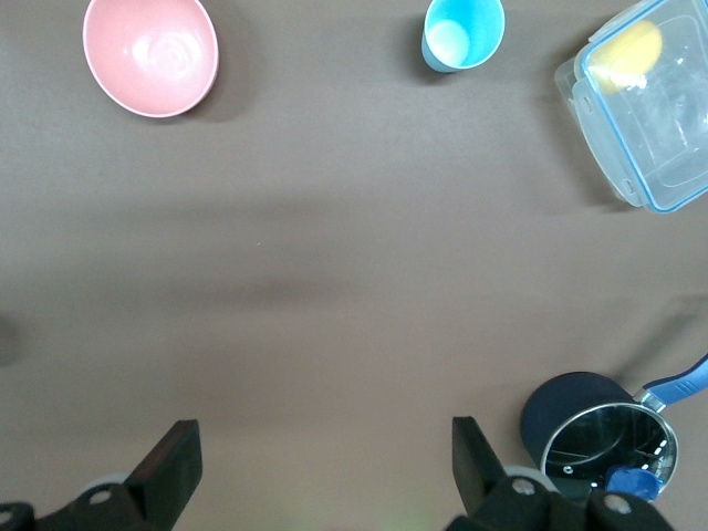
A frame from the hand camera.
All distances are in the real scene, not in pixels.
The distance of point (71, 496) from point (398, 352) is about 0.537 m.
In camera coordinates, point (398, 352) has a depth of 0.577 m.
From the viewpoint of this photo, point (565, 355) is 0.581 m away.
